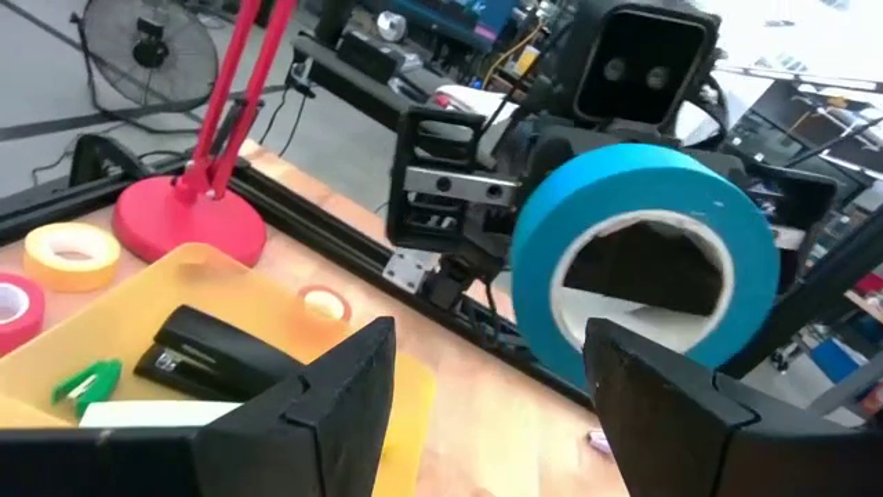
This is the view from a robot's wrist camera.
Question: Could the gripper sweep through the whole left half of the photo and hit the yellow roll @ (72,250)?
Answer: Yes

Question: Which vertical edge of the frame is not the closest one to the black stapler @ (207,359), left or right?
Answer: Right

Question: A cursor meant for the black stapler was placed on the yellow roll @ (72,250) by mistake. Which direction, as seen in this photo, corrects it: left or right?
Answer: Right

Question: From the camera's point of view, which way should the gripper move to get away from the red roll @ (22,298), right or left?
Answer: Right

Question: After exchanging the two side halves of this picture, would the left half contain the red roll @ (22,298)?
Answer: No

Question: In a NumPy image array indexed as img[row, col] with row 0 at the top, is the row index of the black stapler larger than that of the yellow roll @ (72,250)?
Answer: Yes

